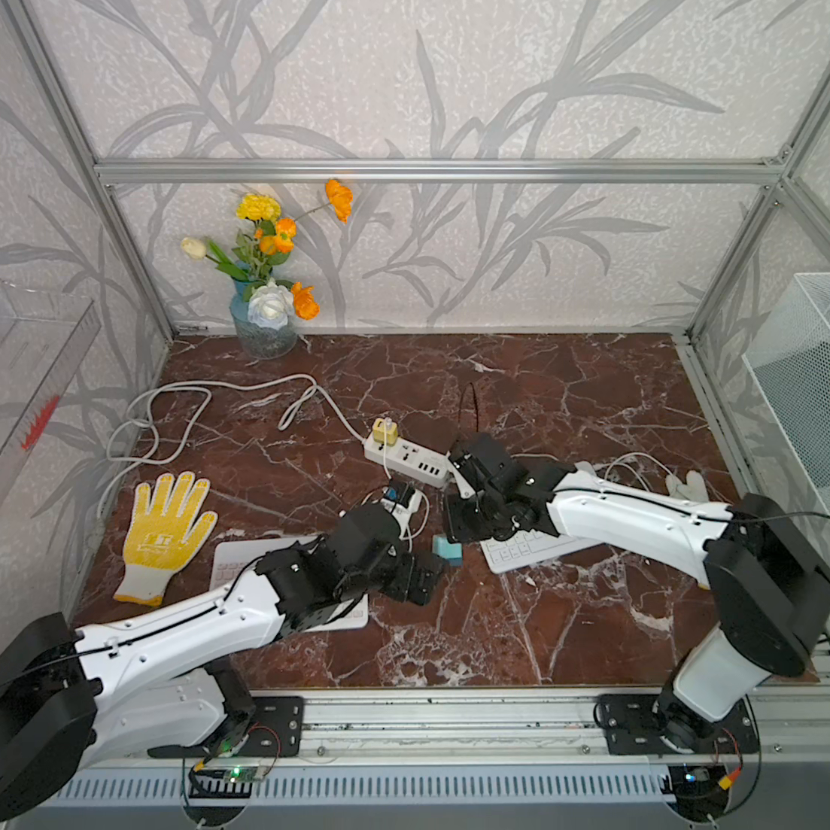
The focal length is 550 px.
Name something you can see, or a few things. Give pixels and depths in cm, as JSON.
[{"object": "glass vase with flowers", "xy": [266, 310], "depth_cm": 90.1}]
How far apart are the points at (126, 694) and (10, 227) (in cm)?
67.8
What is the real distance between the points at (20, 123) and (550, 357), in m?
1.01
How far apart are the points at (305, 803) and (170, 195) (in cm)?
97.9
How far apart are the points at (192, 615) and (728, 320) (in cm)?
114.9
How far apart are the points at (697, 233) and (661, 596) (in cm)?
68.7
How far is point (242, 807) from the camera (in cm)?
69.6
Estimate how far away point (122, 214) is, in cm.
102.1
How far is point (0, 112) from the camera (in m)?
0.77
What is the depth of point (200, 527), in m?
0.94
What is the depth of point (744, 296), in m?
1.11
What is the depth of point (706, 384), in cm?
118.9
